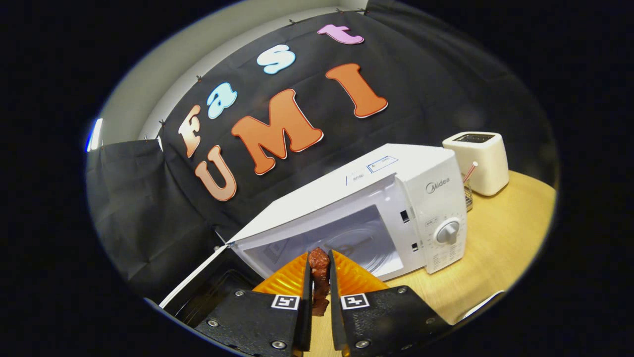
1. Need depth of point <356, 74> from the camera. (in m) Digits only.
0.474
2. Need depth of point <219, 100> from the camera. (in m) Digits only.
0.584
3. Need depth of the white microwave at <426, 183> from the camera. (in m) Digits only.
0.144
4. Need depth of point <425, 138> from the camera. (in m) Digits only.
0.502
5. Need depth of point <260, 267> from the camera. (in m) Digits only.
0.273
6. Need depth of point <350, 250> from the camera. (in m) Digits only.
0.361
